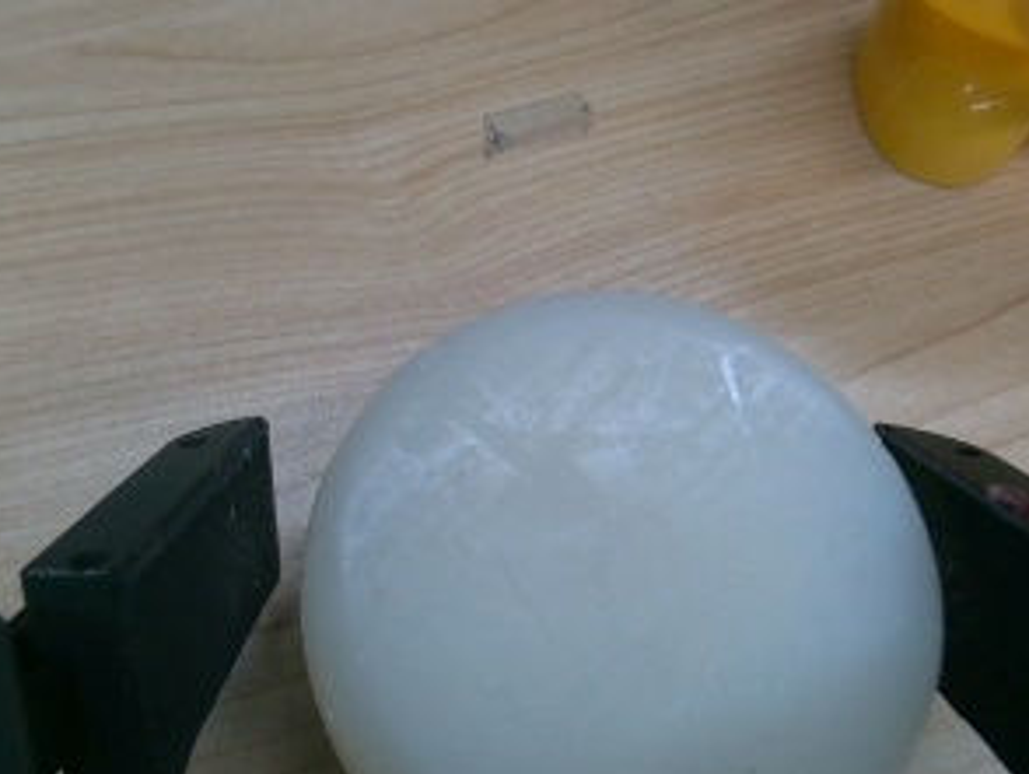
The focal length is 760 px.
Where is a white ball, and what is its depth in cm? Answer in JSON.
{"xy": [628, 621], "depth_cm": 6.4}
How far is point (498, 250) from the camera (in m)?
0.13
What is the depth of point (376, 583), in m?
0.07
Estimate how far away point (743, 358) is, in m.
0.08
